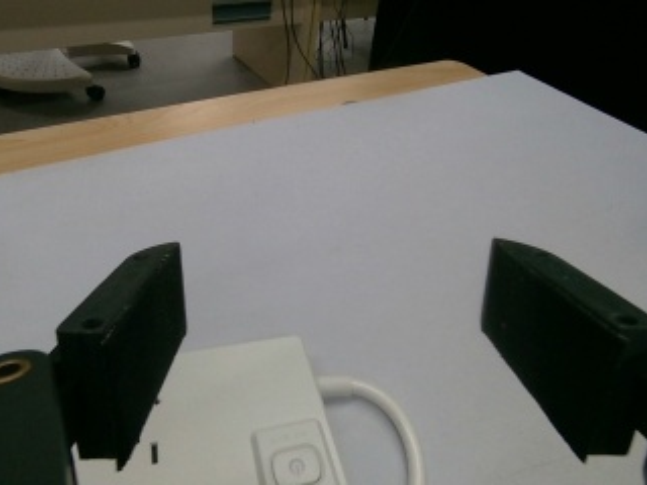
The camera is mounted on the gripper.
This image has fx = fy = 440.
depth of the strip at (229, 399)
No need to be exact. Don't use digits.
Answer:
One hundred eighty-four millimetres
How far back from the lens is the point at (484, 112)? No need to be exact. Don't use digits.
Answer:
Four hundred ninety-seven millimetres
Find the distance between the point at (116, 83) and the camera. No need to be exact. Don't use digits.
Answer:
One thousand six hundred eighty-four millimetres
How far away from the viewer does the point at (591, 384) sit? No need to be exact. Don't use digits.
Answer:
Seventy-five millimetres
